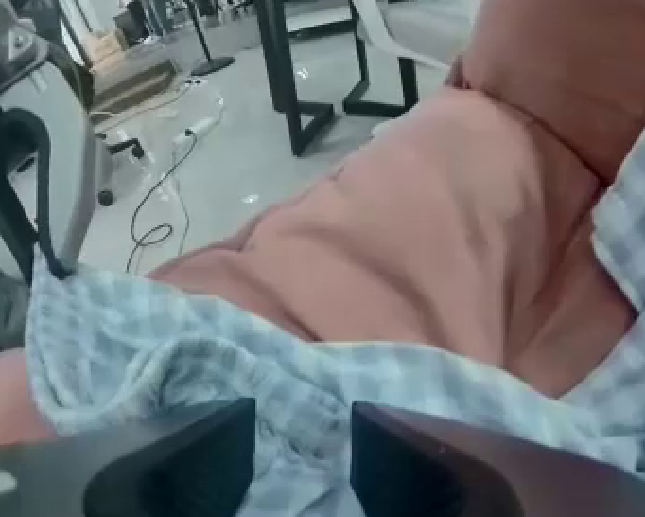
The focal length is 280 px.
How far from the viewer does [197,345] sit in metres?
0.125

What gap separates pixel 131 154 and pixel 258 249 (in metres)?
1.579

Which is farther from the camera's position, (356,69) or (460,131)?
(356,69)

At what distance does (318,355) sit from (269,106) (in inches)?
56.09

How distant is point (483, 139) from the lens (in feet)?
0.498

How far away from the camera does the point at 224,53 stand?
6.735 ft

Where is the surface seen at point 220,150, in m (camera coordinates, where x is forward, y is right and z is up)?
(1.115, -0.433, 0.462)

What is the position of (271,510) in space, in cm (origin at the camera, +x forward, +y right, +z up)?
(9.7, -2.1, -10.8)

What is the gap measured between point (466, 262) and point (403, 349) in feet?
0.194

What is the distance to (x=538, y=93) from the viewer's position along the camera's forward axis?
0.126 m

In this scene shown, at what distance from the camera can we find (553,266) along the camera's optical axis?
0.132 m

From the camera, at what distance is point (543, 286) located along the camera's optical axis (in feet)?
0.442

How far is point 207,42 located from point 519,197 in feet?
9.078

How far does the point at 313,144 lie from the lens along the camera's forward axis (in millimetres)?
1008

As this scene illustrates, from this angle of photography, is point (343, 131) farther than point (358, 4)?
Yes

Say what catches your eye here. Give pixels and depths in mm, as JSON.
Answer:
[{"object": "black-legged table", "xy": [271, 17], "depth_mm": 654}]

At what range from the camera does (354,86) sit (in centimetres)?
116.5

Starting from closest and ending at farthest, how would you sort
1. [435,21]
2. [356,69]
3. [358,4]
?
[435,21], [358,4], [356,69]
